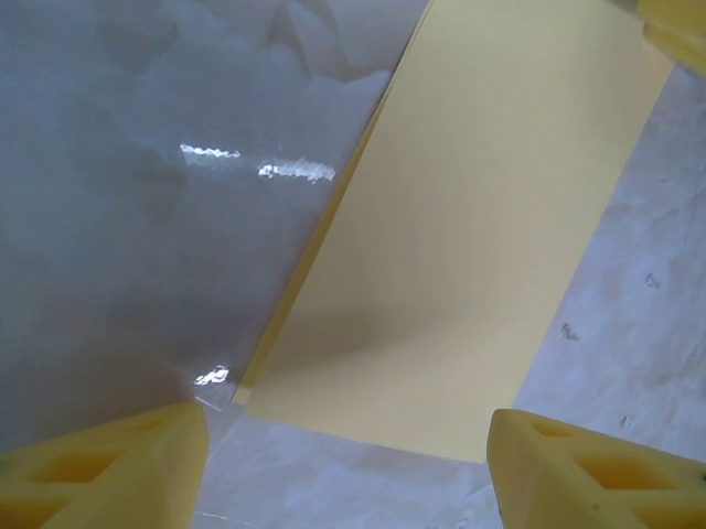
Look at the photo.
### Is it the thin yellow-orange folded paper sheet at (463, 220) or the point at (580, 400) that's farther from the camera?
point at (580, 400)

### Is it the point at (241, 21) or the point at (687, 278) that's farther from the camera?
point at (687, 278)

### Guess how far the point at (120, 322) is from the lens. (Unit: millimetres) Just the number.
86

### Let me know the depth of the point at (75, 198). (Unit: millimetres) Just the number.
77

### Estimate the true distance between the point at (138, 324) and the thin yellow-orange folded paper sheet at (463, 220). (Unit: millimetres) Just the number.
86

### How far from the point at (120, 322) is the point at (75, 198)? (Unit: millimetres) Just the number.
25

